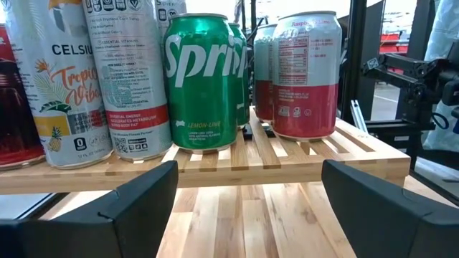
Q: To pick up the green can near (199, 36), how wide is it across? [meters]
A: Maybe 0.06 m.
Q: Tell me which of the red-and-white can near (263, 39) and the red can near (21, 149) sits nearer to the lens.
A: The red can is closer.
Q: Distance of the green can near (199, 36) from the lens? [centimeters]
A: It's 19 cm away.
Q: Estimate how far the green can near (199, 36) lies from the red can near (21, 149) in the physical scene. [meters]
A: Approximately 0.19 m.
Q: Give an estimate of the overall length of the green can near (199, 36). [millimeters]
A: 120 mm end to end.
